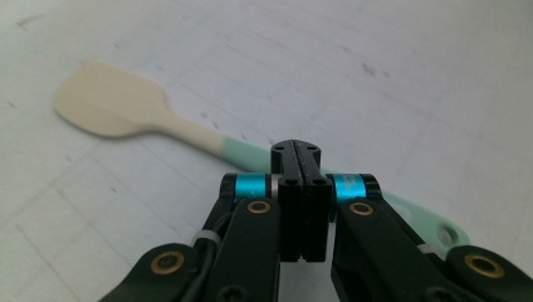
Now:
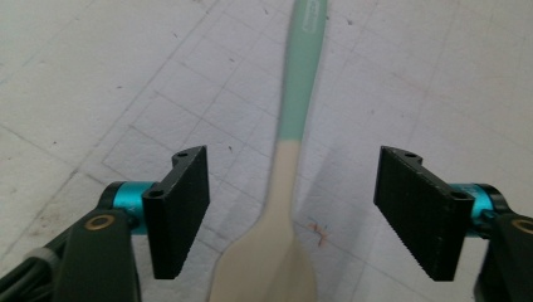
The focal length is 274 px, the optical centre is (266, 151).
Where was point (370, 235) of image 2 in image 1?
out of view
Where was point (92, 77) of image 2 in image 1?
out of view
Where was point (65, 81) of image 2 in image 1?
out of view
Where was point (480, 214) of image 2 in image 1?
on the gripper
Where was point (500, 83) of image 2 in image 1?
[489, 237]
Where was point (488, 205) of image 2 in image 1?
on the gripper
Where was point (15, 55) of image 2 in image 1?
out of view
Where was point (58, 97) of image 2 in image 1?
out of view
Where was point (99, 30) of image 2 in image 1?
[1, 154]
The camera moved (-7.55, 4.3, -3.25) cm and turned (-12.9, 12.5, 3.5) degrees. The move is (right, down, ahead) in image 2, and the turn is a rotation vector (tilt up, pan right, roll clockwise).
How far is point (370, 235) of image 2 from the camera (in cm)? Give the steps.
In image 1: out of view, so can't triangulate
Estimated depth ~ 12.1 cm
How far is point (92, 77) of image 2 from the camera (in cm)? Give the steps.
In image 1: out of view, so can't triangulate
Estimated depth ~ 12.5 cm
